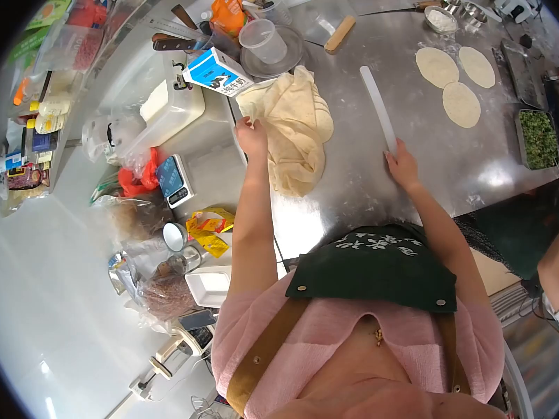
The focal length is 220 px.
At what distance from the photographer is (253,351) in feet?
0.674

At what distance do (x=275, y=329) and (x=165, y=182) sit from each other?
705 mm

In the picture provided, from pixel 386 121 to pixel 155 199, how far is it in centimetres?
82.9

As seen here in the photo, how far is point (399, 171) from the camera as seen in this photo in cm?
43.8

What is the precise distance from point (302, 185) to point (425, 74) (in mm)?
486

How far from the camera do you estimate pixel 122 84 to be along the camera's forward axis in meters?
0.504

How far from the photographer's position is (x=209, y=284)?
83.3cm

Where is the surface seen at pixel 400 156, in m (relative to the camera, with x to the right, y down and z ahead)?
(0.289, -0.130, 0.445)

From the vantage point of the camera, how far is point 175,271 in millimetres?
738

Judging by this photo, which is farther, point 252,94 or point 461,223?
point 461,223

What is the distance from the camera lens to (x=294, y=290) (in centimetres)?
27.0

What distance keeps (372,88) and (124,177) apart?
91.6 centimetres

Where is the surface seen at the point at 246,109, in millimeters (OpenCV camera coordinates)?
(-102, -303, 591)

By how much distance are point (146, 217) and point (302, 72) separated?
726 mm

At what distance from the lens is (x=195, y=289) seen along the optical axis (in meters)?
0.767

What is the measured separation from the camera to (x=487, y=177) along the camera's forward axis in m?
0.397

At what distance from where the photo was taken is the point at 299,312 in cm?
24.3

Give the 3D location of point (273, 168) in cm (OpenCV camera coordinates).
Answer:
(-1.8, -11.4, 58.4)

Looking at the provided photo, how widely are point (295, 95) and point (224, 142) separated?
10.92 inches
